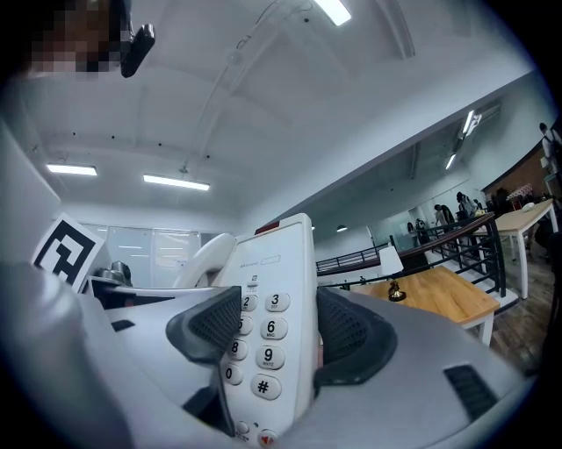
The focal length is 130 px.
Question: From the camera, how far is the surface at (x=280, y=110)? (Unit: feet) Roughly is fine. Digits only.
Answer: 7

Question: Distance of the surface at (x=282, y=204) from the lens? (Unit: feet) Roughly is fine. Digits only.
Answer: 8

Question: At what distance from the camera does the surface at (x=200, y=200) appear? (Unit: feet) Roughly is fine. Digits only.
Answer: 11

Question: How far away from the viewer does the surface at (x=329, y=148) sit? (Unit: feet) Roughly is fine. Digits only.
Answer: 6

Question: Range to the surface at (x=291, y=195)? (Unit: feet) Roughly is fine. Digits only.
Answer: 8

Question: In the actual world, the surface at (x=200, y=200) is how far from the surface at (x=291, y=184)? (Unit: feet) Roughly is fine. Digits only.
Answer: 9

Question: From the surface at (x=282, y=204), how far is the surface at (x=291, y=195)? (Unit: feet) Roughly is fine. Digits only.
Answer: 1

